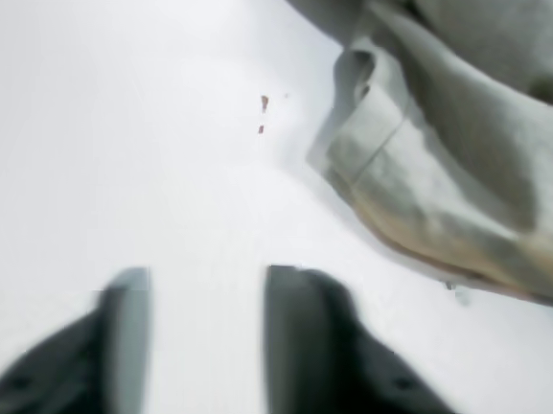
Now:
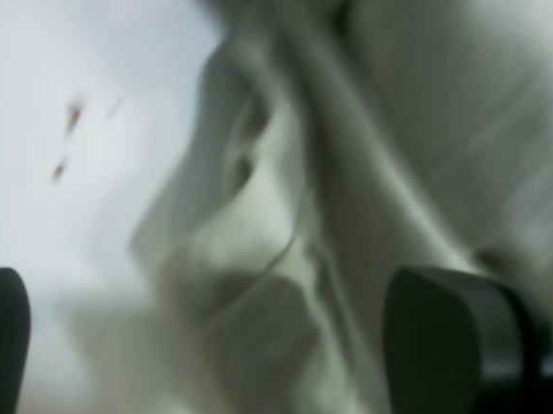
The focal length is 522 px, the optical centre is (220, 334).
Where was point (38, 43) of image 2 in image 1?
[240, 74]
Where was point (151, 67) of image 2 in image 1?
[304, 69]
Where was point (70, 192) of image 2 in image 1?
[268, 138]
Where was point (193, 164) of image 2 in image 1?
[337, 111]
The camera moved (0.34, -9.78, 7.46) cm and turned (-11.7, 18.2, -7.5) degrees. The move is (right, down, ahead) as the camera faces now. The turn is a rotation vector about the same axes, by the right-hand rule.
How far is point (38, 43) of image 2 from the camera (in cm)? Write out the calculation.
Same point in image 1: (240, 74)
Lens distortion: small
Corrected for the turn = (240, 74) rotated by (11.7, -18.2, 7.5) degrees = (110, -94)
Parallax in y = -94 - 43 = -137 px
Pixels from centre = -94 - 334 = -428 px
Depth = (focal length * move down - pixels from centre * move ahead) / parallax = (522 * (-9.78) - (-428) * 7.46) / (-137) = (-5105.16 - (-3192.88)) / (-137) = -1912.28 / (-137) = 14.0 cm
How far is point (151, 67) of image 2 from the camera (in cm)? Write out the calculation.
Same point in image 1: (304, 69)
Lens distortion: small
Corrected for the turn = (304, 69) rotated by (11.7, -18.2, 7.5) degrees = (183, -74)
Parallax in y = -74 - 67 = -141 px
Pixels from centre = -74 - 334 = -408 px
Depth = (focal length * move down - pixels from centre * move ahead) / parallax = (522 * (-9.78) - (-408) * 7.46) / (-141) = (-5105.16 - (-3043.68)) / (-141) = -2061.48 / (-141) = 14.6 cm
